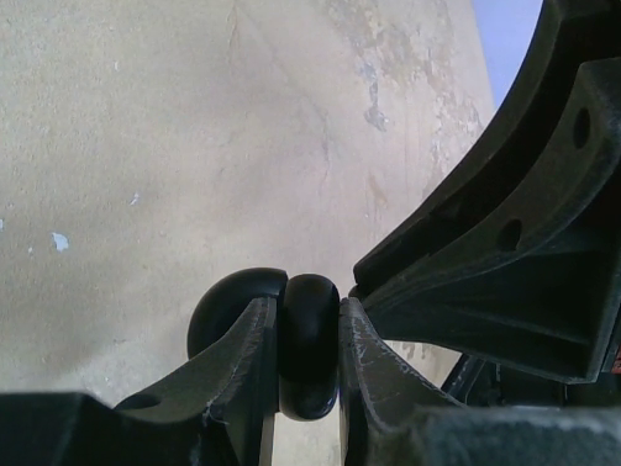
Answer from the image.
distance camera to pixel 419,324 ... 163 mm
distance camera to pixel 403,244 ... 164 mm
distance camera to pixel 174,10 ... 241 mm
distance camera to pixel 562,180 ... 95 mm
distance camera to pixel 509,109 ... 129 mm
